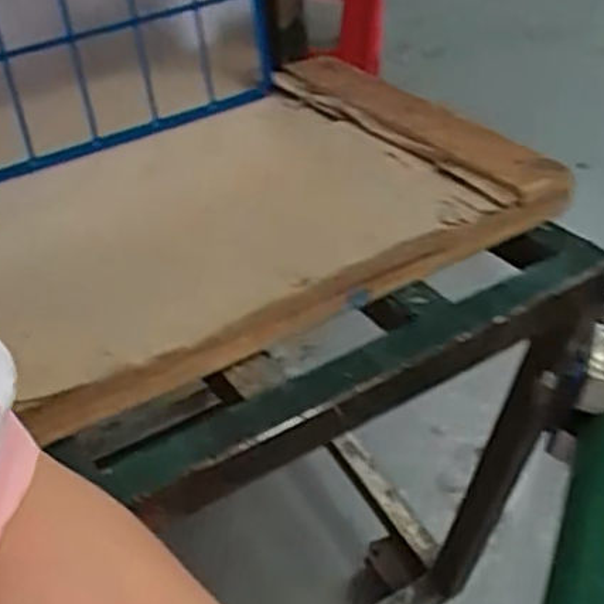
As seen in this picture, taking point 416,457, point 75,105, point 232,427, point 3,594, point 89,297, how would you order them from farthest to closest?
point 416,457 > point 75,105 > point 89,297 > point 232,427 > point 3,594

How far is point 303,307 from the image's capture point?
51.7 centimetres

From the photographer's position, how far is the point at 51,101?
65.9 cm

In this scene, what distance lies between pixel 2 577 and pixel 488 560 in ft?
2.77

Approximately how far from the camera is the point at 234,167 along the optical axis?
0.67 m

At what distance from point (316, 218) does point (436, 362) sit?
139 mm

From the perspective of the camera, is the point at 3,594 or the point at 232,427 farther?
the point at 232,427

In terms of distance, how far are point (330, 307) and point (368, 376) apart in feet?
0.17

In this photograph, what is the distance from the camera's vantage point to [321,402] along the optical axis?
49.1cm

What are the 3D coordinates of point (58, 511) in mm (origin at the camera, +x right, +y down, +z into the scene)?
(-94, 81, 335)

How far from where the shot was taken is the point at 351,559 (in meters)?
1.07

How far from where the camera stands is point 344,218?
0.59 metres

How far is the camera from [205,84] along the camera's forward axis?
2.423 feet

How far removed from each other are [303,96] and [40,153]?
229 mm

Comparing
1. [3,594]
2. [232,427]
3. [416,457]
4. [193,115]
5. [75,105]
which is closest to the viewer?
[3,594]

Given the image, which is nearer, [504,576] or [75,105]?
[75,105]

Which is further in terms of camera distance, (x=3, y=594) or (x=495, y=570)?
(x=495, y=570)

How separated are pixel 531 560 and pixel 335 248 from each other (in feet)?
2.10

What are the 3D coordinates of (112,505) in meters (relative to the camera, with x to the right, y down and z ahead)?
(-0.075, 0.080, 0.343)

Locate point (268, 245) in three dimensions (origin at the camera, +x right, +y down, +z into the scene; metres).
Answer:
(-0.023, -0.039, 0.589)

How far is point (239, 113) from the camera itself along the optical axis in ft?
2.43

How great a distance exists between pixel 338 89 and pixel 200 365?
1.099 ft

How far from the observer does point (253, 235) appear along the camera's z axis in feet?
1.97
